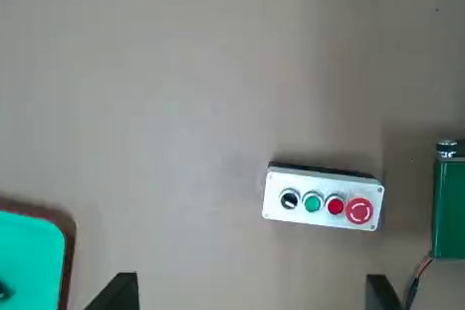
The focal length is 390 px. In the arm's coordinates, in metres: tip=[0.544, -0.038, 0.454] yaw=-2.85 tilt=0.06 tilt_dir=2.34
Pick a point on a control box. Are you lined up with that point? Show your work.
Control box: pixel (306, 194)
Going straight down, the gripper lands at: (267, 135)
Error right in the image: about 0.056 m
Error up in the image: about -0.077 m
Image right, in the arm's axes = (cos(yaw), sin(yaw)) = (cos(-2.85), sin(-2.85)) = (-0.958, -0.287)
Image up, in the arm's axes = (-sin(yaw), cos(yaw)) = (0.287, -0.958)
Move = error right * image right + error up * image up = 0.056 * (-0.958, -0.287) + (-0.077) * (0.287, -0.958) = (-0.076, 0.058) m
Goal = tip + move = (0.544, -0.038) + (-0.076, 0.058) = (0.468, 0.020) m
Length of the move = sqrt((-0.076)^2 + 0.058^2) = 0.096 m
Lined up (within 0.02 m)? 0.096 >= 0.02, so no
